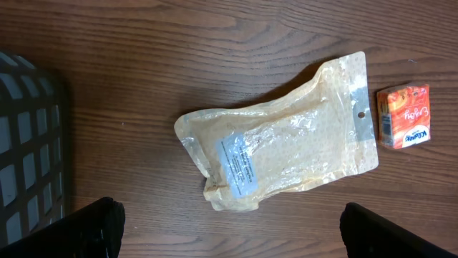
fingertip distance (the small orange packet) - 29.0 centimeters.
